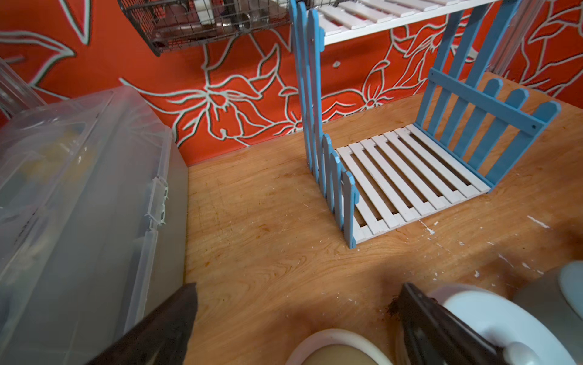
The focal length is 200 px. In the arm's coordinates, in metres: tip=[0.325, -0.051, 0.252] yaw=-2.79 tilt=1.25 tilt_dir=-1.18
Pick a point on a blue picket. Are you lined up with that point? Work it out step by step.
Blue picket: pixel (519, 95)
Going straight down, the gripper lands at: (317, 355)
Gap right in the picture ≈ 0.325 m
Gap up in the picture ≈ 0.257 m
Picture right, in the arm's axes = (cos(yaw), sin(yaw)) = (cos(-2.79), sin(-2.79)) = (-0.939, -0.344)
Picture up, in the arm's axes = (-sin(yaw), cos(yaw)) = (0.344, -0.939)
Move = gap right · picture right + gap up · picture up = 0.325 · (-0.939, -0.344) + 0.257 · (0.344, -0.939) = (-0.217, -0.353) m
New position = tip + move = (0.325, -0.051) + (-0.217, -0.353) = (0.108, -0.404) m
Length of the move = √((-0.217)² + (-0.353)²) = 0.414 m
Lined up (within 0.02 m)? 0.414 ≥ 0.02, so no
